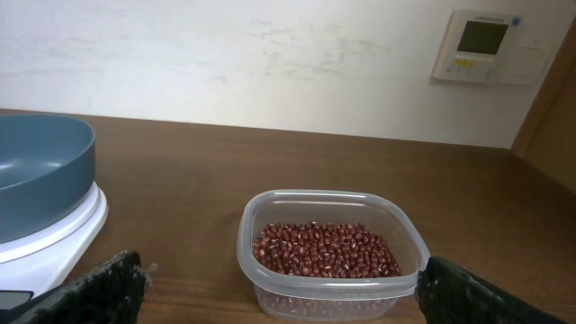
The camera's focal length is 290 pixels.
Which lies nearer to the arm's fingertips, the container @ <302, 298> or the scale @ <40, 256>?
the container

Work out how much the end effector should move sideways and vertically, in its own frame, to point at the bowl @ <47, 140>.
left: 28.4 cm, then down: 4.8 cm

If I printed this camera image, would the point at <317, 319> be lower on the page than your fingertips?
yes

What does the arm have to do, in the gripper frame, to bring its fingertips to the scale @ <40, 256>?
left: 22.2 cm, then down: 11.5 cm, then forward: 12.9 cm

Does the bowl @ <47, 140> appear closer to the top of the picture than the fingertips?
yes

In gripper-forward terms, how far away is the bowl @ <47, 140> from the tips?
24.8 cm

